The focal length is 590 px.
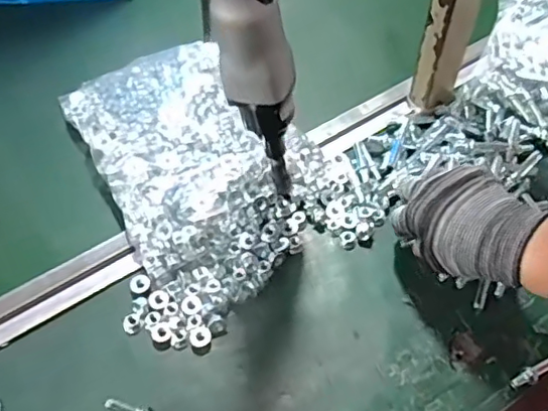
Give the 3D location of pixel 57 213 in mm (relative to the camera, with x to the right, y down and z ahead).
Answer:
(-205, 7, 567)

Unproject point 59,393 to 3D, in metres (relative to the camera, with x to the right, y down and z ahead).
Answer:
(-0.167, 0.146, 0.464)

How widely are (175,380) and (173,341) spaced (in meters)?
0.03

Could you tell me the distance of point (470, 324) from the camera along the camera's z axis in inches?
18.99

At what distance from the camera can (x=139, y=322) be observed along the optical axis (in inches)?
19.21

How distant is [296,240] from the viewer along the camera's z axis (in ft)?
1.73

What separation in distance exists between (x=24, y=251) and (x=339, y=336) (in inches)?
11.65

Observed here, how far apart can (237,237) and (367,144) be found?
0.16 meters

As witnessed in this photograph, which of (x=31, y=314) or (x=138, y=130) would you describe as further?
(x=138, y=130)

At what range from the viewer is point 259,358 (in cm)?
47.5

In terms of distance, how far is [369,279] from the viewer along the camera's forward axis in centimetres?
51.0

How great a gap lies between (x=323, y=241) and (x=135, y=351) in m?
0.18

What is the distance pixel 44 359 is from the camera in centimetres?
47.9

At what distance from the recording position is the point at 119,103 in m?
0.59

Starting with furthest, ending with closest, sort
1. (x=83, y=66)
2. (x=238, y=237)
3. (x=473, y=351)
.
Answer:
1. (x=83, y=66)
2. (x=238, y=237)
3. (x=473, y=351)

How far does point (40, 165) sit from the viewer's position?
593 mm

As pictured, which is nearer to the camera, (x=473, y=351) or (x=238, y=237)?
(x=473, y=351)

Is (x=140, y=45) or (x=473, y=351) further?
(x=140, y=45)

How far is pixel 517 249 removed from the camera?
15.64 inches

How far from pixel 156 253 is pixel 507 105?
379mm

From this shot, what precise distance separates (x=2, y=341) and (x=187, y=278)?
0.510ft

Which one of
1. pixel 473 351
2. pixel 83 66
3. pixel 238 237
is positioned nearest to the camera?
pixel 473 351

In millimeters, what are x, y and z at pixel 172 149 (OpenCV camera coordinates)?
(-93, -52, 545)
